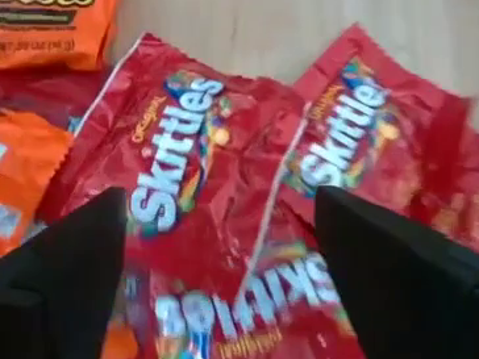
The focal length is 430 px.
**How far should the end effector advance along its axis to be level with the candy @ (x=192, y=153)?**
The candy @ (x=192, y=153): 3.0 centimetres.

